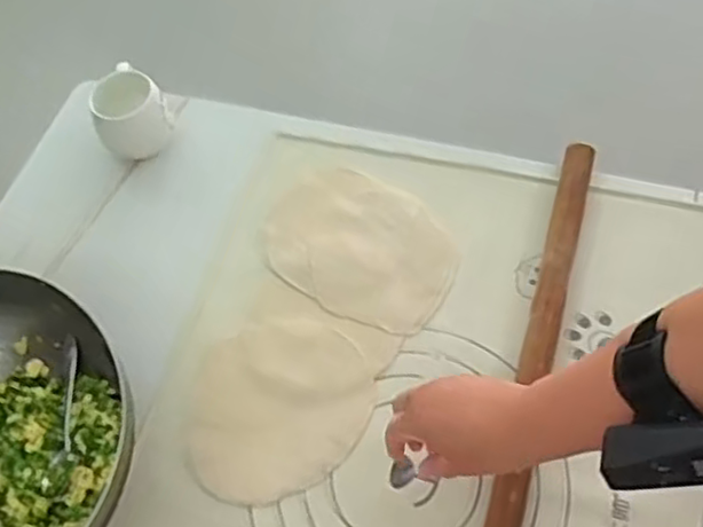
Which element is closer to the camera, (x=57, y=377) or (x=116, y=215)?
(x=57, y=377)

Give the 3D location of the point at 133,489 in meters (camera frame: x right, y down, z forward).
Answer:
(-0.189, 0.196, 0.640)

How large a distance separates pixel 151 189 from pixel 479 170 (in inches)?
14.46

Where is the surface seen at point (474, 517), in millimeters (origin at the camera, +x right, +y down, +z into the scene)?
(105, 216, 628)

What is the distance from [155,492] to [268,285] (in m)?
0.226

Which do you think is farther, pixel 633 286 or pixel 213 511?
pixel 633 286

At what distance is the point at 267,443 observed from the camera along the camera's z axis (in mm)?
677

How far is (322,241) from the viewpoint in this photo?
775 millimetres

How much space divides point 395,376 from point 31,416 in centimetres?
32.9

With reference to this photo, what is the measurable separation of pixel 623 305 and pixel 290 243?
1.198 ft

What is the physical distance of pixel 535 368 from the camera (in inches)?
25.59

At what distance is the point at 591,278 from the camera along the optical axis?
2.627 ft

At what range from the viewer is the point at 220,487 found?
656 mm

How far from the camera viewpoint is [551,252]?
714mm

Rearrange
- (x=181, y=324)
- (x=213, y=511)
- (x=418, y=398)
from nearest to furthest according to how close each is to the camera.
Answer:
(x=418, y=398) < (x=213, y=511) < (x=181, y=324)

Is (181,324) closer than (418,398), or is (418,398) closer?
(418,398)

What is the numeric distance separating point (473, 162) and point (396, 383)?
0.274 meters

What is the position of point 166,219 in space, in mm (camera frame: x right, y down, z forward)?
(-203, -49, 810)

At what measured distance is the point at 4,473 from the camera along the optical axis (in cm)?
64.2

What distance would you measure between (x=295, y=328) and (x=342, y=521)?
19.0 centimetres

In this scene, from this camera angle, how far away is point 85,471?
1.995ft

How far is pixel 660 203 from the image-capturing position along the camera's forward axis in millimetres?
773

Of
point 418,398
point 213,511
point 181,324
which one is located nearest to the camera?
point 418,398
